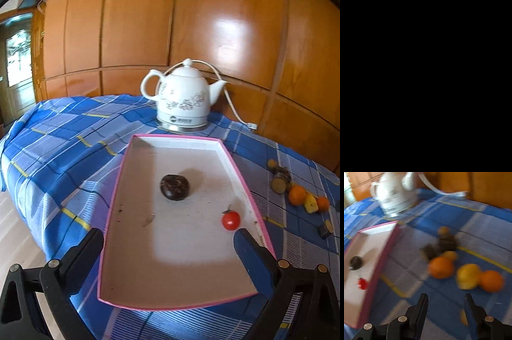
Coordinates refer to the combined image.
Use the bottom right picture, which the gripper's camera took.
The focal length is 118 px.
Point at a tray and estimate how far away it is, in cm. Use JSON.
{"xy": [379, 263], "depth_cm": 23.2}
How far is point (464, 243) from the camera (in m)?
0.262
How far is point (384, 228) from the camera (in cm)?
32.4
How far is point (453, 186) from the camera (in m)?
0.391
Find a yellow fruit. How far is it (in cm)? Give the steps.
Pixel: (468, 277)
Endpoints: (468, 263), (468, 289)
Size in the image = 289 - 263 = 26 px
Real size ≈ 4.5 cm
Distance = focal length · real size / size in the image = 118 · 4.5 / 26 = 20.4 cm
